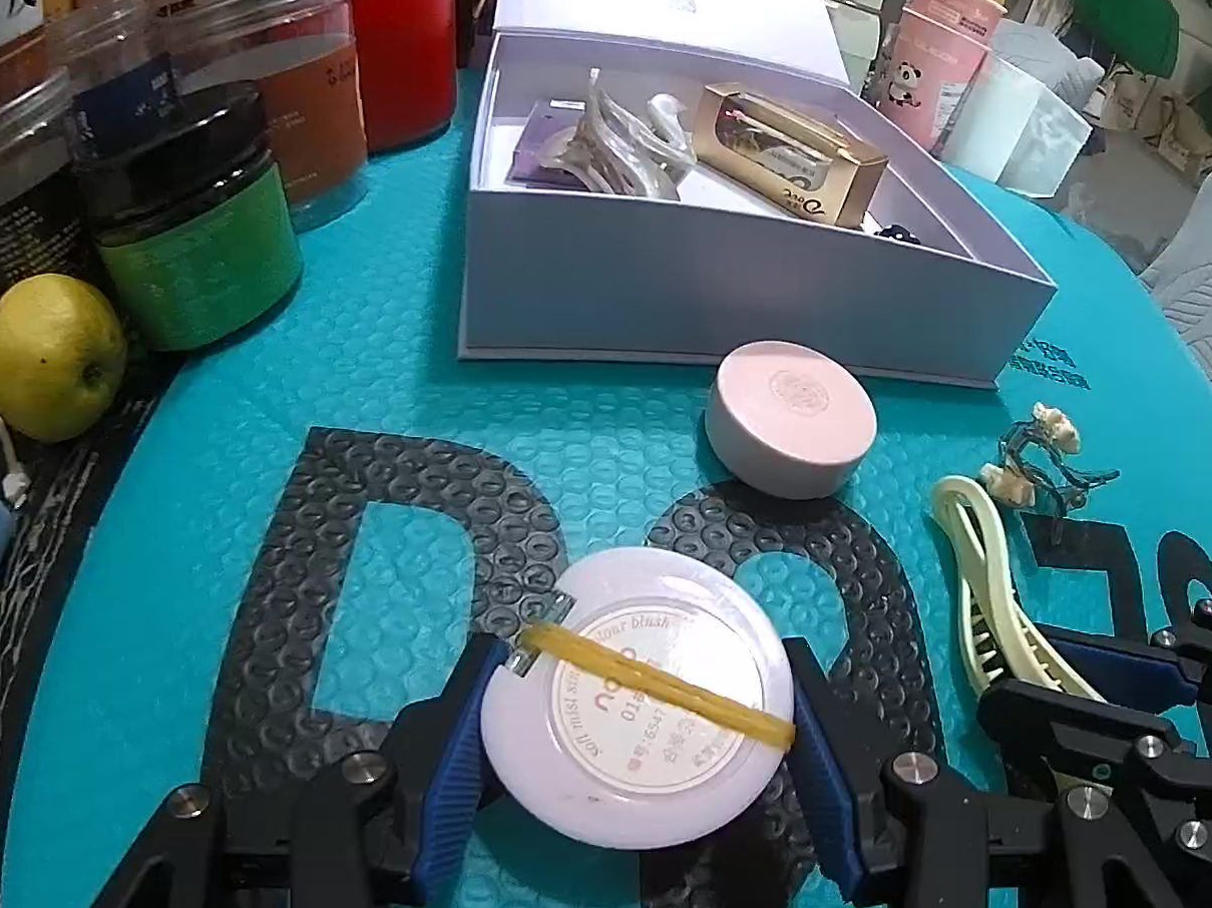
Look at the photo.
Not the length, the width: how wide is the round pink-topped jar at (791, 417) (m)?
0.047 m.

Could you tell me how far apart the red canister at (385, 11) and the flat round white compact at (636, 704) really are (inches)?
12.2 in.

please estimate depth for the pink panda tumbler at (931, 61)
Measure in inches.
14.9 in.

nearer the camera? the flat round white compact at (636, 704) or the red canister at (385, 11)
The flat round white compact.

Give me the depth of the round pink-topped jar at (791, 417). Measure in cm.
16.6 cm.

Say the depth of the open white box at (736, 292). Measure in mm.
182 mm.

